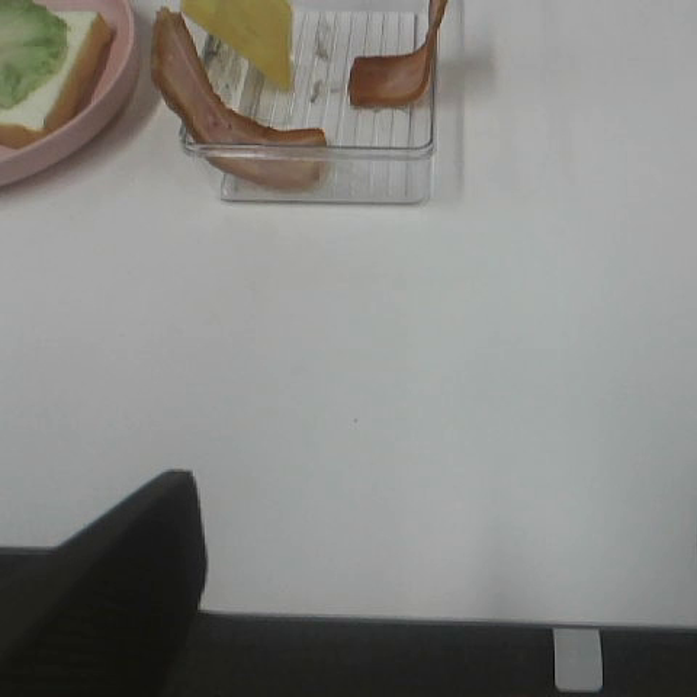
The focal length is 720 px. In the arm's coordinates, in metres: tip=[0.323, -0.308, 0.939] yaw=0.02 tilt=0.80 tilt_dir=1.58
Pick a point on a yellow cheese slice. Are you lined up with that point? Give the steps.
Yellow cheese slice: pixel (256, 28)
Going straight down, the gripper lands at: (426, 599)
Error right in the image ≈ -0.103 m
Error up in the image ≈ 0.325 m
Image right, in the arm's axes = (cos(yaw), sin(yaw)) = (cos(0.02), sin(0.02)) = (1.000, 0.020)
Image up, in the arm's axes = (-sin(yaw), cos(yaw)) = (-0.020, 1.000)
Move = error right * image right + error up * image up = -0.103 * (1.000, 0.020) + 0.325 * (-0.020, 1.000) = (-0.110, 0.323) m
New position = tip + move = (0.323, -0.308) + (-0.110, 0.323) = (0.213, 0.015) m
Length of the move = sqrt((-0.110)^2 + 0.323^2) = 0.341 m
Lined up (within 0.02 m)? 0.341 >= 0.02, so no
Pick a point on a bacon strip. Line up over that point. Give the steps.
Bacon strip: pixel (177, 73)
Going straight down, the gripper lands at: (426, 599)
Error right in the image ≈ -0.124 m
Error up in the image ≈ 0.243 m
Image right, in the arm's axes = (cos(yaw), sin(yaw)) = (cos(0.02), sin(0.02)) = (1.000, 0.020)
Image up, in the arm's axes = (-sin(yaw), cos(yaw)) = (-0.020, 1.000)
Move = error right * image right + error up * image up = -0.124 * (1.000, 0.020) + 0.243 * (-0.020, 1.000) = (-0.129, 0.241) m
New position = tip + move = (0.323, -0.308) + (-0.129, 0.241) = (0.194, -0.067) m
Length of the move = sqrt((-0.129)^2 + 0.241^2) = 0.273 m
Lined up before the move (within 0.02 m)? 0.273 >= 0.02, so no
